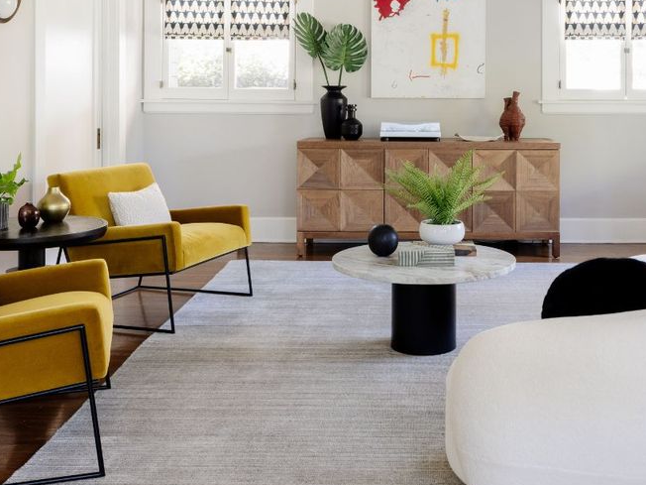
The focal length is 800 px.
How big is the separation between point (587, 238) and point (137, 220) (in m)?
3.70

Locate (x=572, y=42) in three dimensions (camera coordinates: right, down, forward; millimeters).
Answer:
(1996, -1607, 6213)

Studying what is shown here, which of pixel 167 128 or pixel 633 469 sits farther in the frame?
pixel 167 128

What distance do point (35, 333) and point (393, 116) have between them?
438 cm

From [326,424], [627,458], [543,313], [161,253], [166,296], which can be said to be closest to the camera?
[627,458]

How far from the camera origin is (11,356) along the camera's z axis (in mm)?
2506

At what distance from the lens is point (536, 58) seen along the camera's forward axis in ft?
20.5

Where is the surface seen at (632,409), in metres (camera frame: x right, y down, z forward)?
(0.69, 0.37, 1.75)

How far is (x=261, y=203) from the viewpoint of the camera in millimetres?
6689

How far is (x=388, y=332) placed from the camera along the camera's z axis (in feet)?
12.8

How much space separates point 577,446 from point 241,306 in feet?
9.57

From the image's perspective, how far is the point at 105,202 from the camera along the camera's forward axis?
4.53m

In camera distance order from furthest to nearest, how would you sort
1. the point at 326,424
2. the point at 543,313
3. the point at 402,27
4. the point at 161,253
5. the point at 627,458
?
1. the point at 402,27
2. the point at 161,253
3. the point at 326,424
4. the point at 543,313
5. the point at 627,458

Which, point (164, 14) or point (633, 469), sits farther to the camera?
point (164, 14)

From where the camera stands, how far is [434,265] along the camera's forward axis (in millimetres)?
3467

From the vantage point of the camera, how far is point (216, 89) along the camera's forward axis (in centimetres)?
662

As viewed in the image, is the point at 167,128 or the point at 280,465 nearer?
the point at 280,465

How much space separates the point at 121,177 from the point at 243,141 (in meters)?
2.04

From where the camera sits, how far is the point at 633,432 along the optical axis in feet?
5.74

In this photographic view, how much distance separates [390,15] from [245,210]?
2.44 metres

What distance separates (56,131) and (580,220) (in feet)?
13.0

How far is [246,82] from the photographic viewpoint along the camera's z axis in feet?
21.7

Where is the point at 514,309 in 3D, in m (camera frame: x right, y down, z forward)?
(1.04, 0.37, 4.27)
